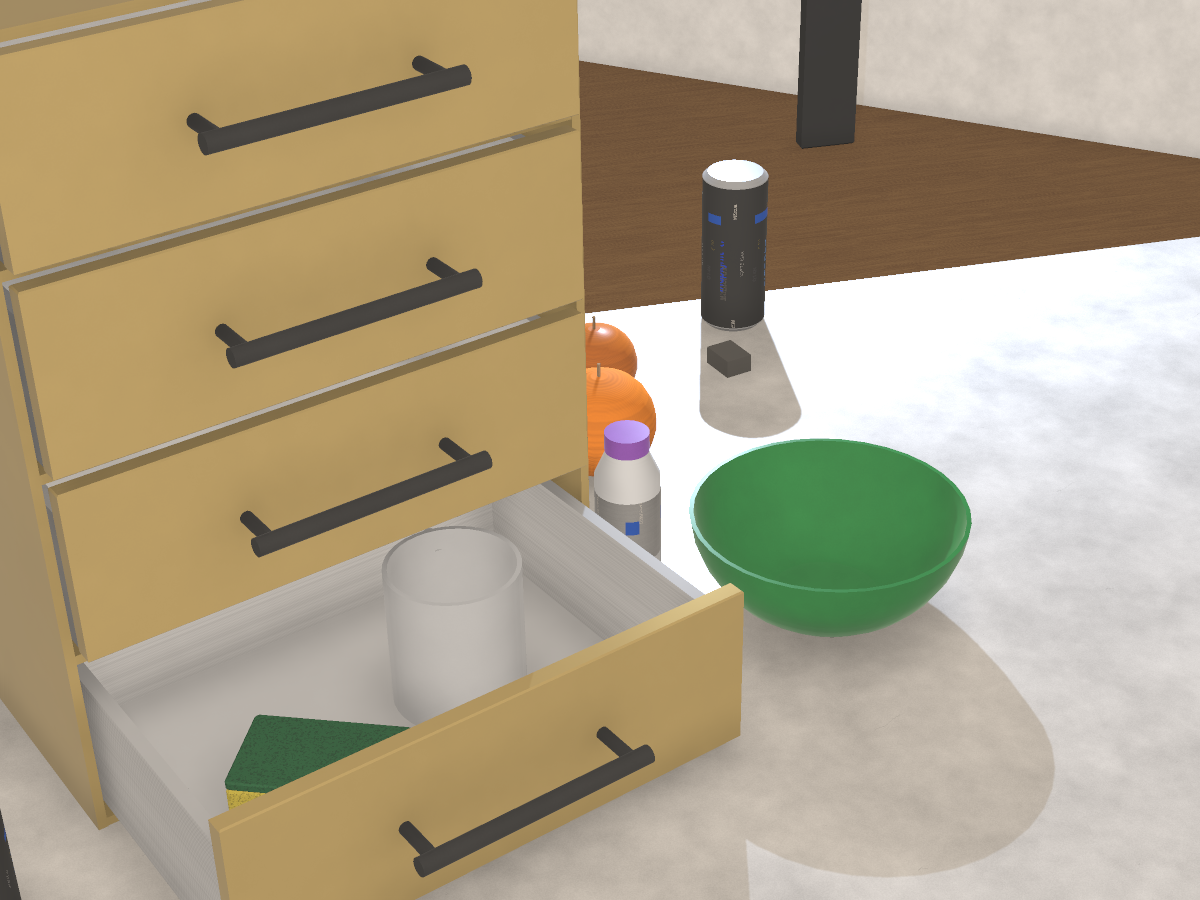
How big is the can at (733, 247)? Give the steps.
Real span ~ 14.0 cm
Endpoints: (733, 330), (735, 160)
Apparent span = sqrt((735 - 733)**2 + (330 - 160)**2) = 170 px
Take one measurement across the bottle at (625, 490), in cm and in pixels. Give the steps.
Real span ~ 4.3 cm
Endpoints: (594, 490), (660, 490)
Apparent span = 660 - 594 = 66 px
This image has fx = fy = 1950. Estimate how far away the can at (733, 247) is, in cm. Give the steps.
Depth = focal length * real span / apparent span = 1950 * 14.0 / 170 = 160.6 cm
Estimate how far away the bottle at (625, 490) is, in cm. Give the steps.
Depth = focal length * real span / apparent span = 1950 * 4.3 / 66 = 127.0 cm
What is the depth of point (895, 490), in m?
1.327
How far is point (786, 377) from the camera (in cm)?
155.3
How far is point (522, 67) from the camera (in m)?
1.055
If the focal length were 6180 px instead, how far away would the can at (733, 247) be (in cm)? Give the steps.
Depth = focal length * real span / apparent span = 6180 * 14.0 / 170 = 508.9 cm
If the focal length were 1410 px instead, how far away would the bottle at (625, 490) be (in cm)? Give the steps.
Depth = focal length * real span / apparent span = 1410 * 4.3 / 66 = 91.9 cm
